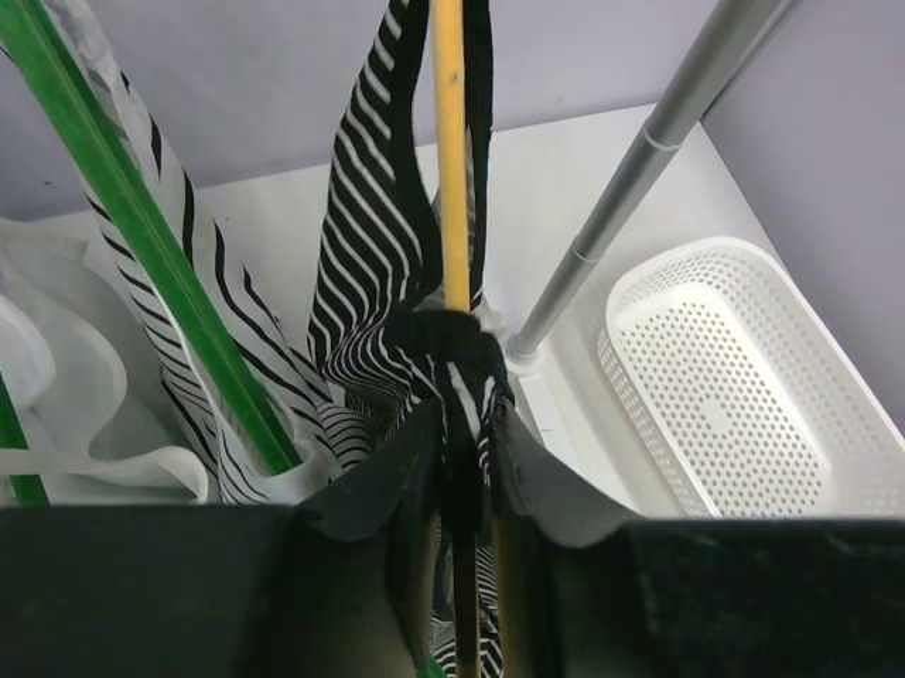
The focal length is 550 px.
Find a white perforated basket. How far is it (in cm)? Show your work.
Pixel: (758, 423)
Endpoints: (654, 461), (839, 348)
Span in the image = √((839 - 654)² + (461 - 348)²) = 217 px
True span ≈ 24.0 cm
Distance = focal length × true span / span in the image = 550 × 24.0 / 217 = 60.8 cm
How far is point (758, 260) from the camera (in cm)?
62.6
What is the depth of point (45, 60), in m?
0.11
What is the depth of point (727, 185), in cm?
77.2
